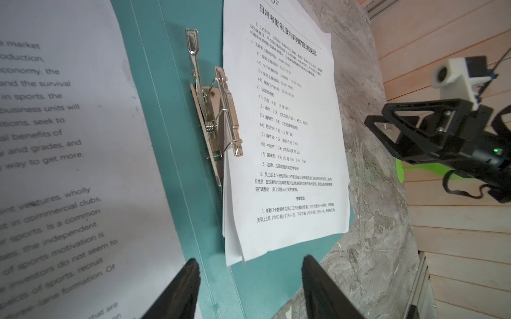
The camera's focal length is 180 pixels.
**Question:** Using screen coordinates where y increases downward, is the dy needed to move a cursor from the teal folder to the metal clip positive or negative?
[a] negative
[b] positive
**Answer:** [a]

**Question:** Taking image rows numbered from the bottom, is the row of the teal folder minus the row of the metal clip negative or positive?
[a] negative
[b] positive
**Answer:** [a]

